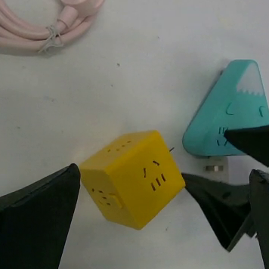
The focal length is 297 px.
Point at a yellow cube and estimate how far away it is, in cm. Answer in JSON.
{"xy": [131, 187], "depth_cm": 22.6}
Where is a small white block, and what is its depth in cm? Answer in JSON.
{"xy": [215, 167], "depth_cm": 35.3}
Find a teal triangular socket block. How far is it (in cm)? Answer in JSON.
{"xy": [230, 118], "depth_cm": 34.2}
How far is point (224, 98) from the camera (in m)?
0.336
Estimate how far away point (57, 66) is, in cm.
25.2
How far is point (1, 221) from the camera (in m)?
0.084
